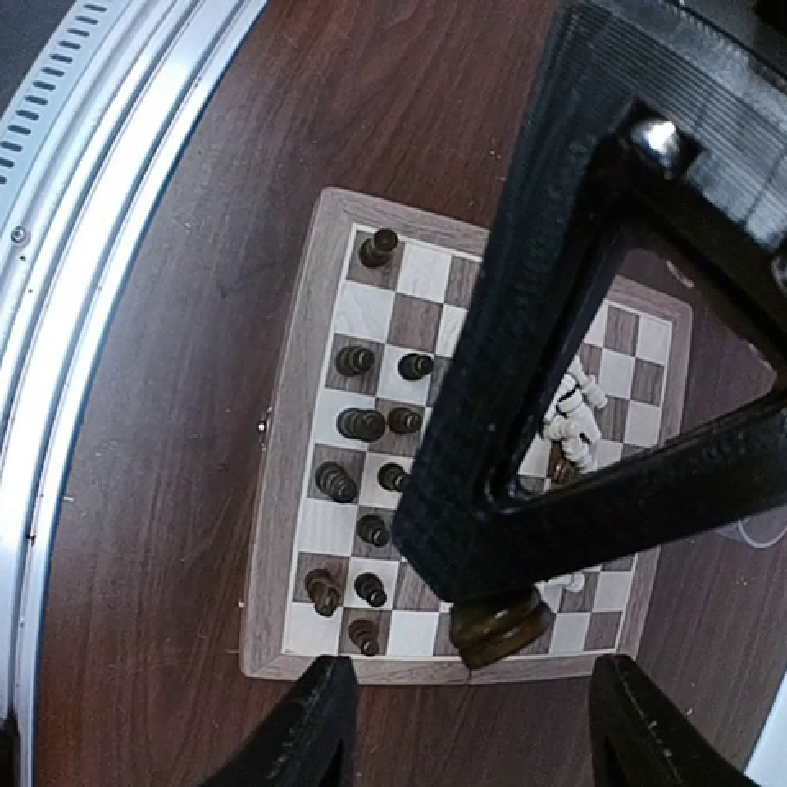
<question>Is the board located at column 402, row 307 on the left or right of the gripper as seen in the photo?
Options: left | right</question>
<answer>left</answer>
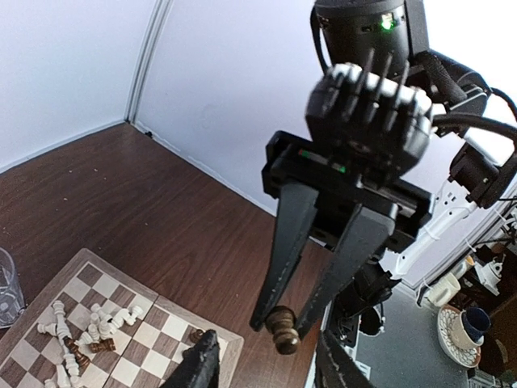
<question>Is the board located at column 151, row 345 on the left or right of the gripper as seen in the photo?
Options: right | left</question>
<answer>left</answer>
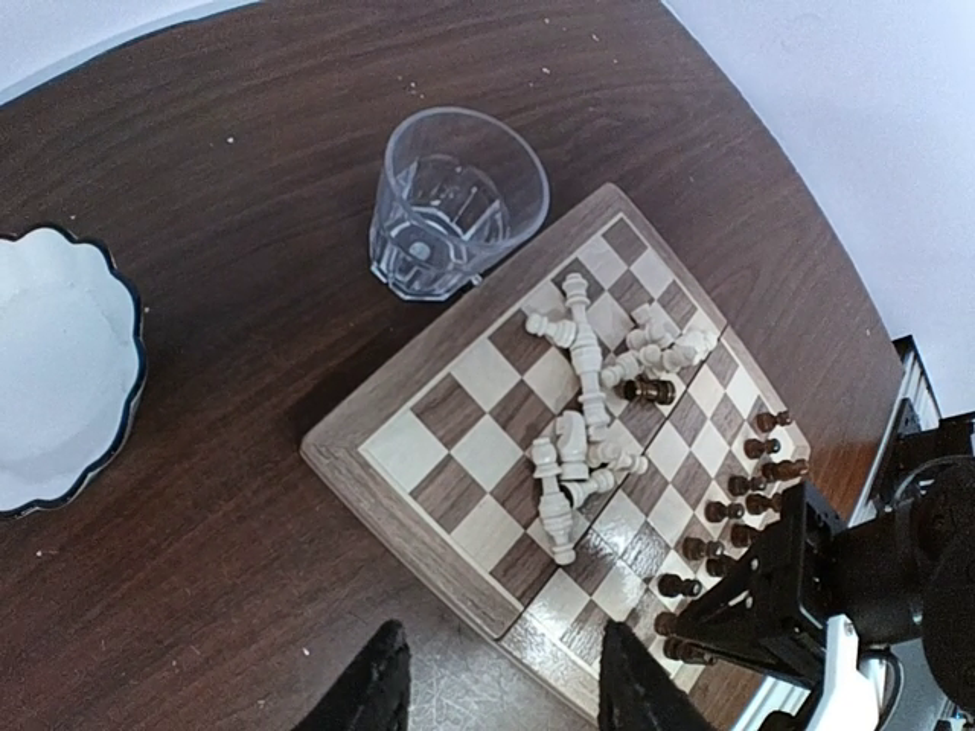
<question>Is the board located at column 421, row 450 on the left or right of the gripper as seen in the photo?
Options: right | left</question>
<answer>left</answer>
